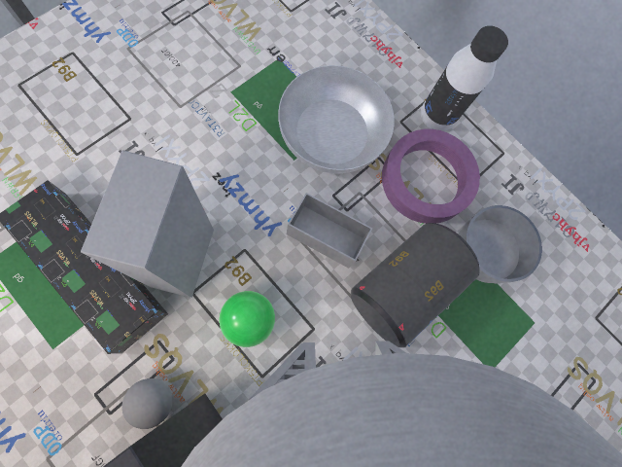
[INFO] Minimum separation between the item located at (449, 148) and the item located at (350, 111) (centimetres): 0.8
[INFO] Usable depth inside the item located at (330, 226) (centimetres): 3.7
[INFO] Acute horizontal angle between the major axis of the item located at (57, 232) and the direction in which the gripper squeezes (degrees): 48
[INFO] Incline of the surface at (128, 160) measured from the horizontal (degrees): 0
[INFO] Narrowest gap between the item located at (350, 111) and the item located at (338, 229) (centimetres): 3.3
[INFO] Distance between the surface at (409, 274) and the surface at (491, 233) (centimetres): 15.1
